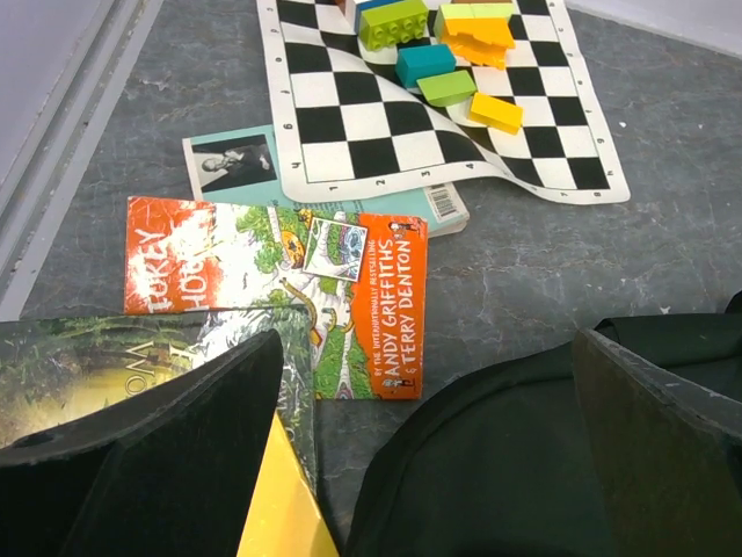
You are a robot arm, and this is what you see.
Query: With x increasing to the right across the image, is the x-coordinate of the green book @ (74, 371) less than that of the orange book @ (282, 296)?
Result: Yes
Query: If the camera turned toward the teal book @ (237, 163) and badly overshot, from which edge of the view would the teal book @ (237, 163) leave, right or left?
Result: Right
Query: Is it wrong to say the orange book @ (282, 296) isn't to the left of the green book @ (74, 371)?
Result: No
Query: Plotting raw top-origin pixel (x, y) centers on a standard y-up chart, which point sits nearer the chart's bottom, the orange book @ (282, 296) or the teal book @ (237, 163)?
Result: The teal book
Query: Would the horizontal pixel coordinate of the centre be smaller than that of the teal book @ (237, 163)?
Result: No
